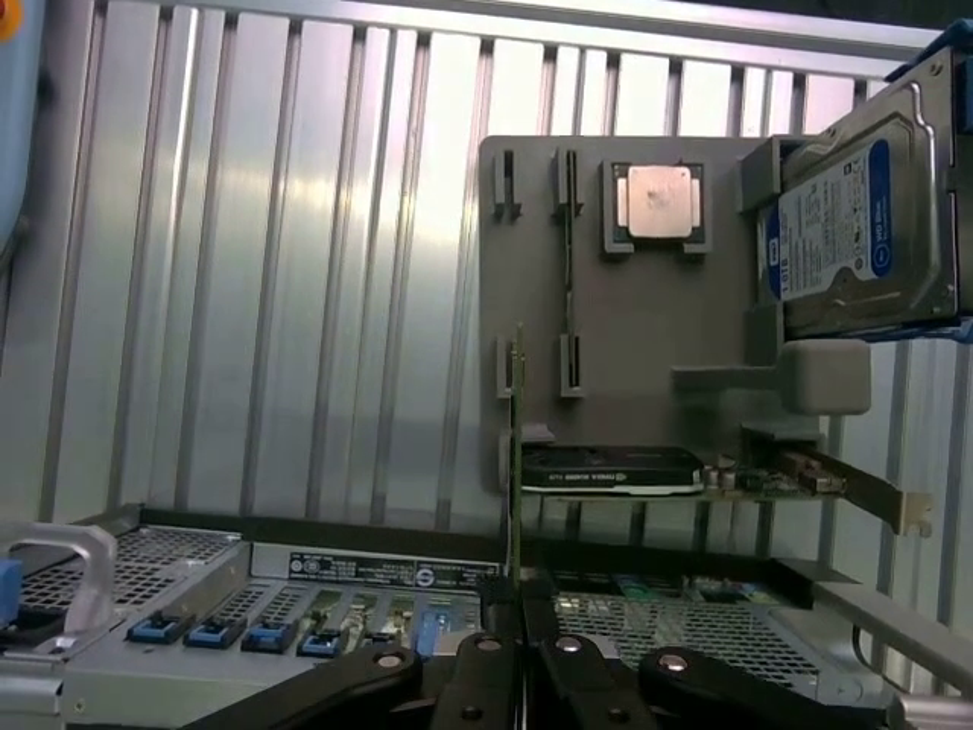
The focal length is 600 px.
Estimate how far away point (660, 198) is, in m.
0.35
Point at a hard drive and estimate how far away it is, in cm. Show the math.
Position in the image: (859, 242)
Opposite edges: (859, 105), (870, 331)
Size in pixels = √((870 - 859)² + (331 - 105)²) = 226 px
True size ≈ 10.3 cm
Depth = focal length · true size / size in pixels = 600 · 10.3 / 226 = 27.3 cm
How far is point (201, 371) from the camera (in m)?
0.36
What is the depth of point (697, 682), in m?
0.10
